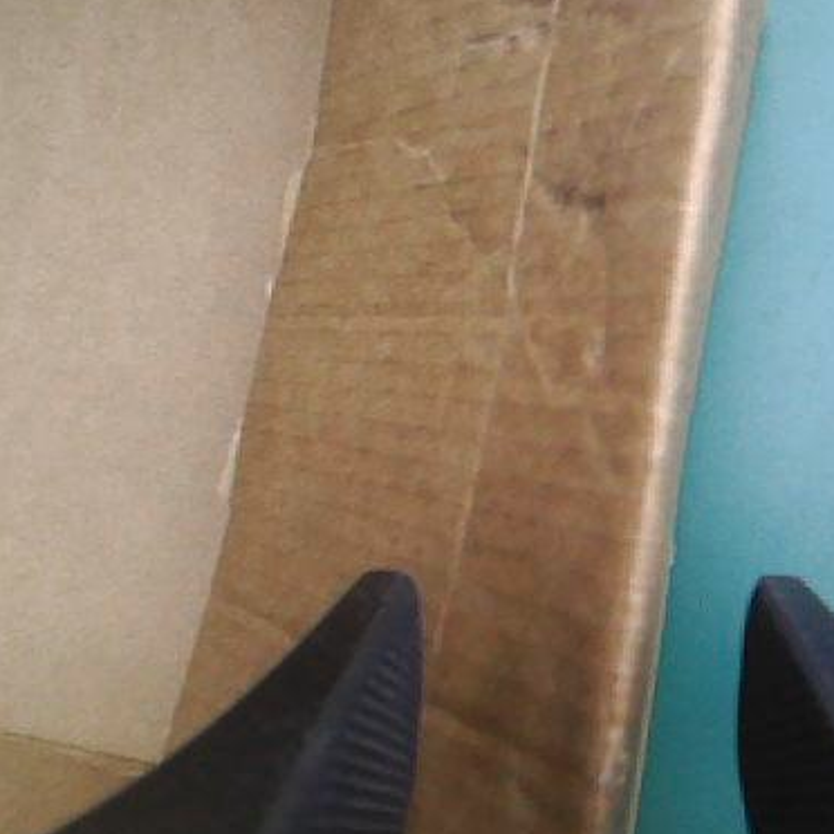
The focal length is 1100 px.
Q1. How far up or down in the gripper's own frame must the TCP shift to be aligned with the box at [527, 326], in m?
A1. up: 0.03 m

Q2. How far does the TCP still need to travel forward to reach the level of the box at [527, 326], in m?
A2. ~0.03 m

